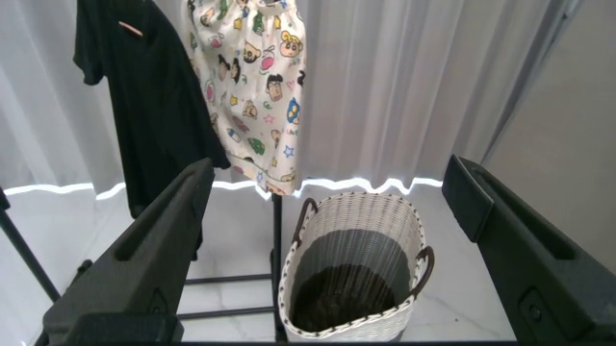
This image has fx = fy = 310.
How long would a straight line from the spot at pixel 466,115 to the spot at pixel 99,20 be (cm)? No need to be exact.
164
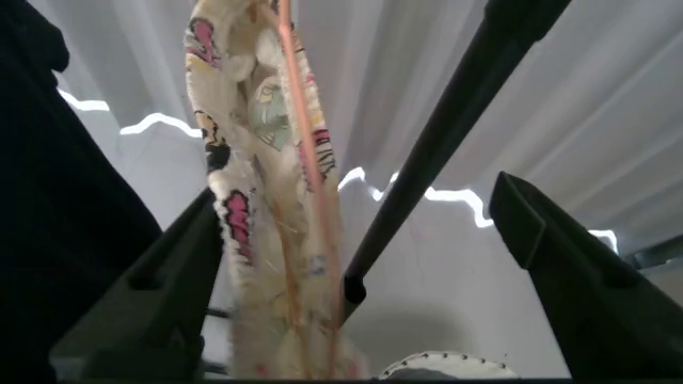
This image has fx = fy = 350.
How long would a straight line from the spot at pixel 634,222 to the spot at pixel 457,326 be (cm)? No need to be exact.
83
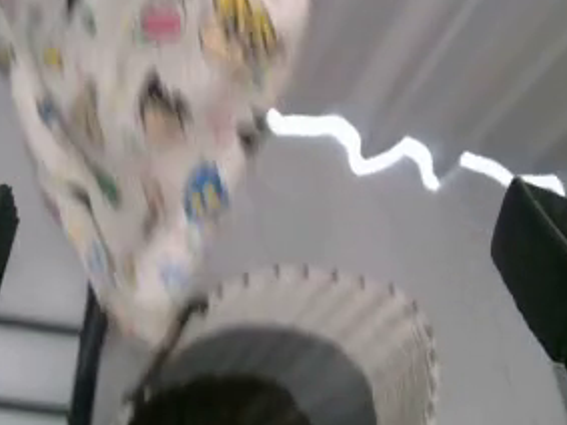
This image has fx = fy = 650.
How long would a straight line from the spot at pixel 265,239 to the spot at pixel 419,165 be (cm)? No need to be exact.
49
